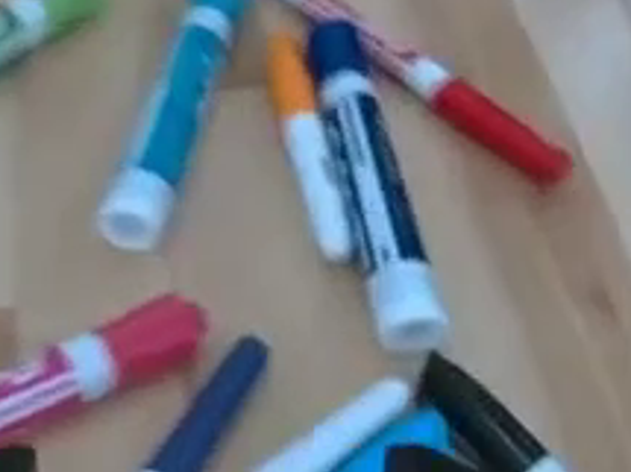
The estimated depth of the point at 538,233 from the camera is 11.7 in.
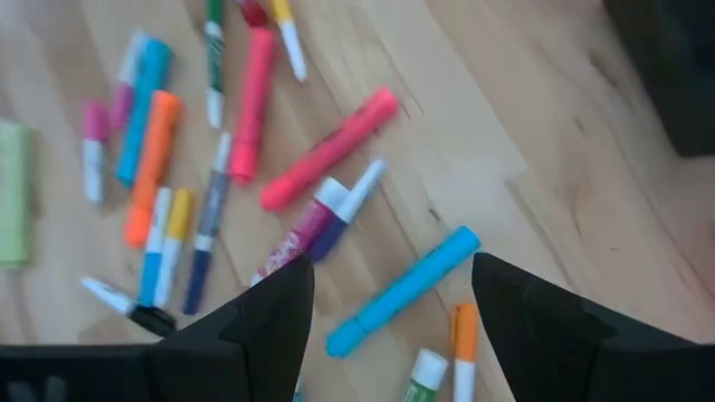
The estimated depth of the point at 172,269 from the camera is 10.2 in.
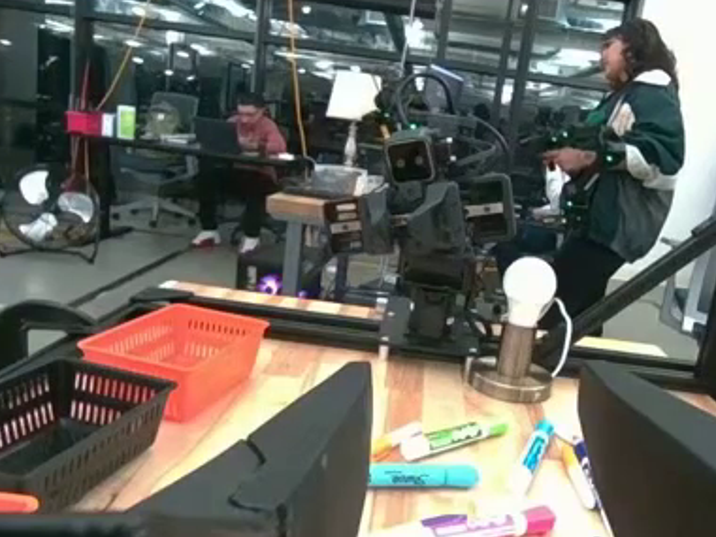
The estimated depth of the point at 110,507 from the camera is 16.8 in.
